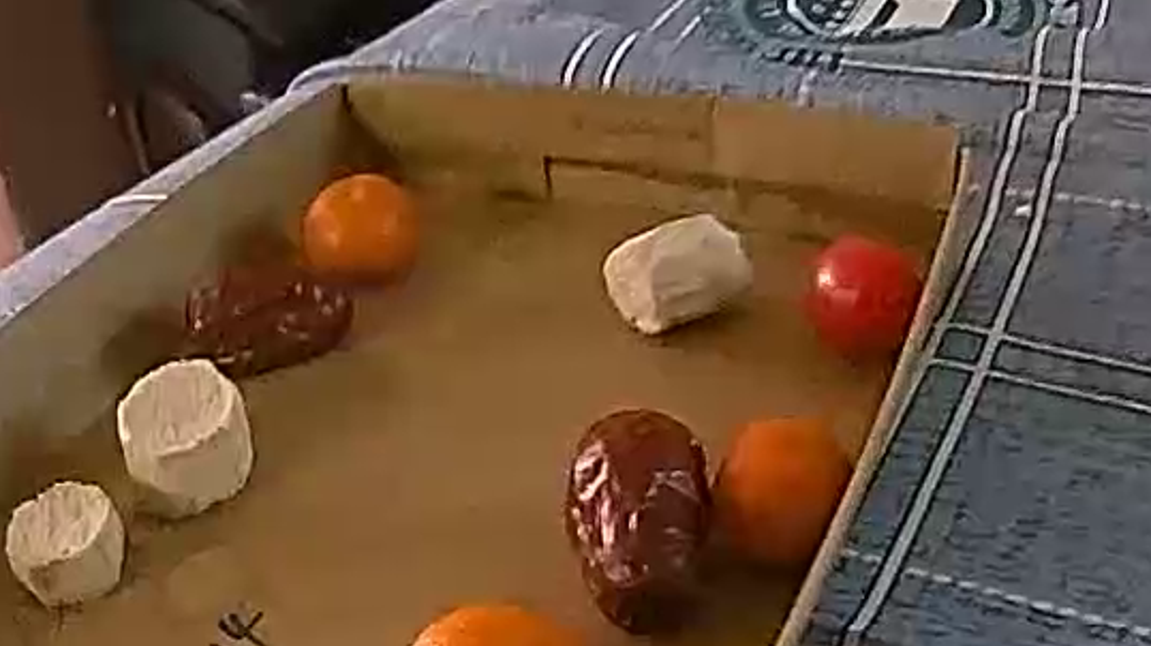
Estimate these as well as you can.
Q1. Imagine someone sliding the red date at (264,319) over to the tomato at (863,291). Right or left, in the image?
A1. right

Q2. The tomato at (863,291) is where the small orange at (360,227) has to end up. Which way does it move, left or right?
A2. right

Q3. If the robot picked up the wrinkled date at (638,518) and carried it over to the small orange at (360,227), would it move up or down in the image?
A3. up

Q4. Moving the wrinkled date at (638,518) horizontally to reach the tomato at (863,291): right or left?
A4. right

